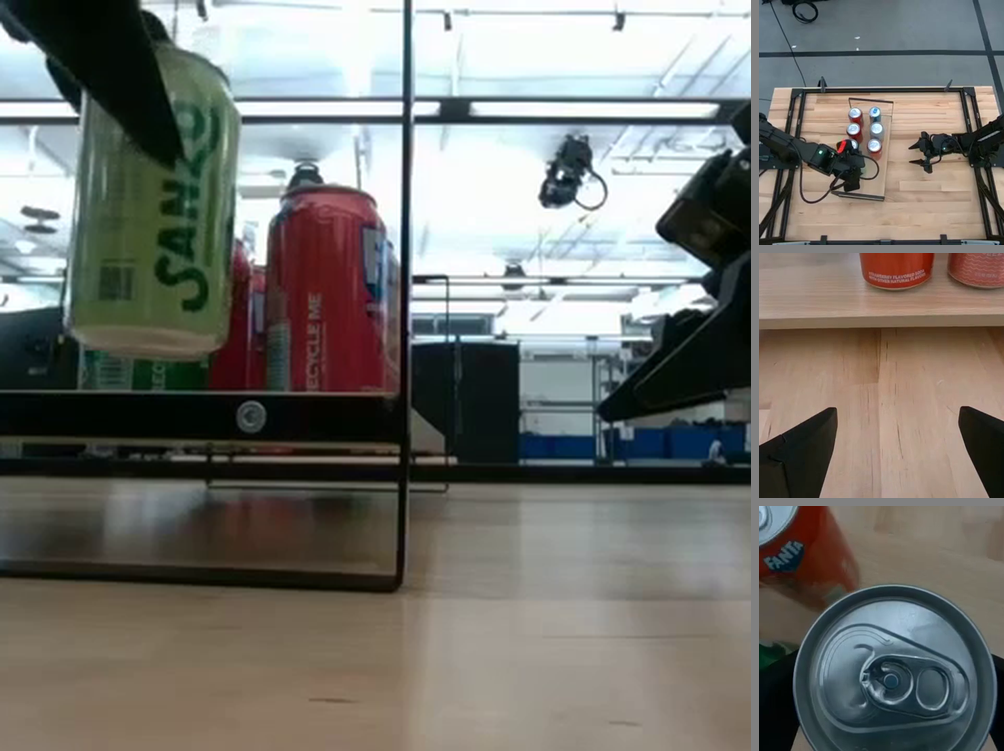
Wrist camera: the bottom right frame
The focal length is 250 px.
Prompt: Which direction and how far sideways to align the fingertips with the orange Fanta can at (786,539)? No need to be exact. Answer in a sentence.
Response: To line the gripper up with the orange Fanta can at (786,539), it needs to move 55 millimetres left.

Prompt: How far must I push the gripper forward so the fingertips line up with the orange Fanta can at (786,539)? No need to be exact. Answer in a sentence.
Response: Ignoring sideways offset, the orange Fanta can at (786,539) is ahead of the fingertips along the tool axis by 43 millimetres.

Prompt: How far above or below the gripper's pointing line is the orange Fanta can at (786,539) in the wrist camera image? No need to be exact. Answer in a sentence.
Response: In the end effector frame, the vertical misalignment between the approach axis and the orange Fanta can at (786,539) is 49 millimetres up.

